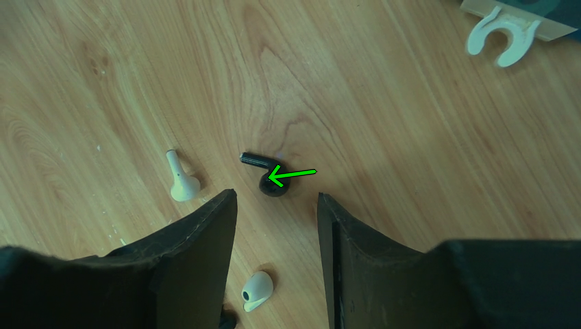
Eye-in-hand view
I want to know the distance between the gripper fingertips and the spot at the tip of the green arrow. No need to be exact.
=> 1 cm
